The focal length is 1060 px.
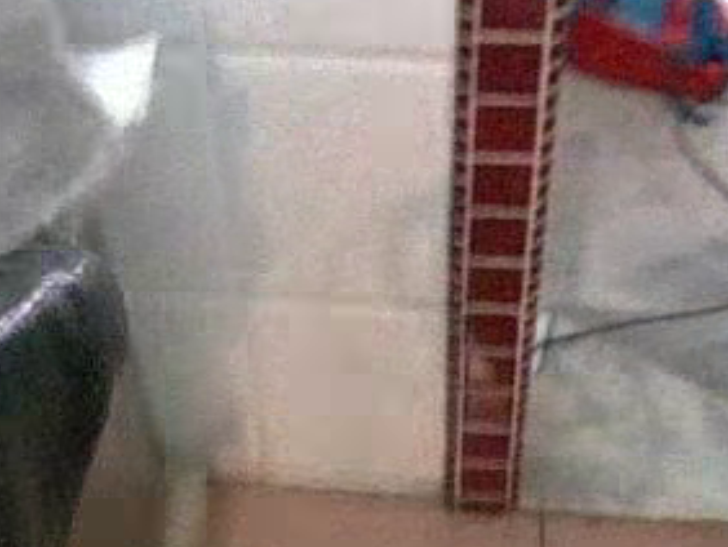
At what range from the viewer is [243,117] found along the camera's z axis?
2.439 feet

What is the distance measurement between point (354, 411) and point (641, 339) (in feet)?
1.21

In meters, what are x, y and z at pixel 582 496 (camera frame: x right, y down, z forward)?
(0.204, 0.208, 0.985)

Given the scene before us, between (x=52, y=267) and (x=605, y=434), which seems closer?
(x=52, y=267)

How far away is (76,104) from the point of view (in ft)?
1.42

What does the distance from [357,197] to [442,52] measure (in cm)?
13.9

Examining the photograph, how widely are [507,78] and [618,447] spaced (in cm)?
47.4

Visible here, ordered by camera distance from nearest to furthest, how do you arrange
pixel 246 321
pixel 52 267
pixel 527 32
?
pixel 52 267 < pixel 527 32 < pixel 246 321

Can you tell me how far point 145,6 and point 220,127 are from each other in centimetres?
10.3

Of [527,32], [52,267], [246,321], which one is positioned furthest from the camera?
[246,321]

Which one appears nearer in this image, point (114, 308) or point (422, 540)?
point (114, 308)

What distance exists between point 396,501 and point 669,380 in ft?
1.04

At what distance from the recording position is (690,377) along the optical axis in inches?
42.73

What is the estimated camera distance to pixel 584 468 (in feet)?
3.31

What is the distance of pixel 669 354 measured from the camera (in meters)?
1.11

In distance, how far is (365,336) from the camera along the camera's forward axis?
2.862 feet

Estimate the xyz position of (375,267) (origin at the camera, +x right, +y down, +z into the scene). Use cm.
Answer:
(0.9, -0.5, 82.3)

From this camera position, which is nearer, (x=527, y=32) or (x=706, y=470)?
(x=527, y=32)

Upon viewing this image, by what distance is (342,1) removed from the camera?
26.47 inches

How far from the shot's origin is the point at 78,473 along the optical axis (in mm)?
89

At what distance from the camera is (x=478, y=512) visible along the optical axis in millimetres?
979

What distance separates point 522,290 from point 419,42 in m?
0.22

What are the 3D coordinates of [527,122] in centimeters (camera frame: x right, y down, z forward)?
(11.1, -10.3, 71.1)
